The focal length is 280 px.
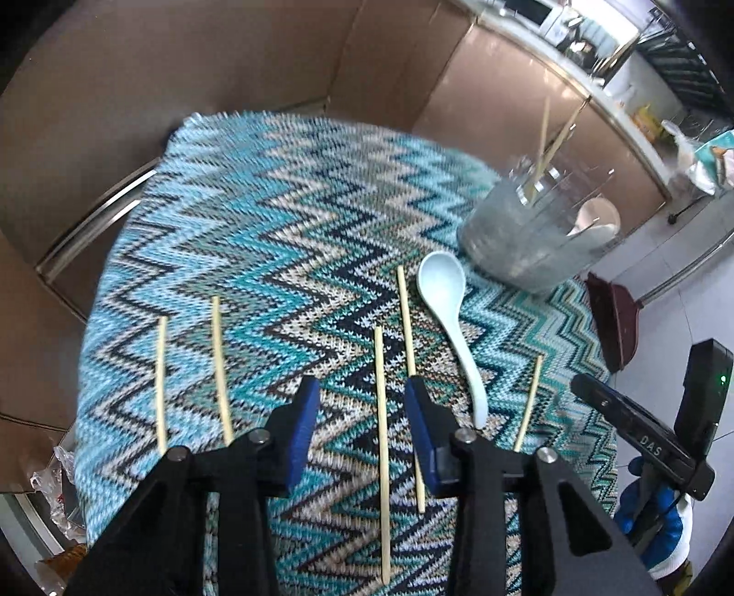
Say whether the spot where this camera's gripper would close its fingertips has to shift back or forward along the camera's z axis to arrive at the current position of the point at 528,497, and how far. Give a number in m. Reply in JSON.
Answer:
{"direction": "back", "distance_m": 0.074}

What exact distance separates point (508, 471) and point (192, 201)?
0.28 meters

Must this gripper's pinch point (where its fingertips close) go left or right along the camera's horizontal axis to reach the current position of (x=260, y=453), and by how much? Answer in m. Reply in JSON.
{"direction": "left", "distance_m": 0.030}

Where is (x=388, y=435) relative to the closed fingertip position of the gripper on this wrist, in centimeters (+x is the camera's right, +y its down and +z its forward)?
(1.7, 5.2, 4.7)

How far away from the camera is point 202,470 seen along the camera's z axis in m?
0.06

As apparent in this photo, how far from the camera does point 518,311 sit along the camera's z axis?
26.9 centimetres

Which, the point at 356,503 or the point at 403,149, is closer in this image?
the point at 356,503

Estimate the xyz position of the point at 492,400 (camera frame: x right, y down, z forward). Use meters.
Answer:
(0.111, 0.078, 0.214)

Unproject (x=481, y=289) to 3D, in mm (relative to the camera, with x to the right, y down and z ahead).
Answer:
(118, -20, 263)

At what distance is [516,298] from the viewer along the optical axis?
277 millimetres

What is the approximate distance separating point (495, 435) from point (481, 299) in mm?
129

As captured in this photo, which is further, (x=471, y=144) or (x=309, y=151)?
(x=471, y=144)

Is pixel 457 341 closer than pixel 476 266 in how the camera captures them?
Yes

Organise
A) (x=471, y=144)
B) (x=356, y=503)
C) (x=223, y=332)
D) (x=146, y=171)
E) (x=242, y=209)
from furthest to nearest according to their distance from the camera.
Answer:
(x=471, y=144)
(x=146, y=171)
(x=242, y=209)
(x=223, y=332)
(x=356, y=503)

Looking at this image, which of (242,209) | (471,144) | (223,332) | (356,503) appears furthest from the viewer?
(471,144)

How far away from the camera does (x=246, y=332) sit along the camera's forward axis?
0.583 ft

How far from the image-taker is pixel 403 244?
0.830ft

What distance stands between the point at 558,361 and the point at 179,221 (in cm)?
40.8

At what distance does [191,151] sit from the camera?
0.743 ft

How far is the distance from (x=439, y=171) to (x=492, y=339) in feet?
0.74

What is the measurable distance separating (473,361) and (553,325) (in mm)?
158

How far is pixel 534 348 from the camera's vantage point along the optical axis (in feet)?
0.84

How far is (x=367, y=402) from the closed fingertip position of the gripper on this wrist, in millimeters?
60

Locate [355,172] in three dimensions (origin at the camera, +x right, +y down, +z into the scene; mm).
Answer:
(-9, -146, 277)

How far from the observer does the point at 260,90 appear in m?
0.30

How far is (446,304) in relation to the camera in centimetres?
22.8

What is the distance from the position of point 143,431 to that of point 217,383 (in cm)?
6.5
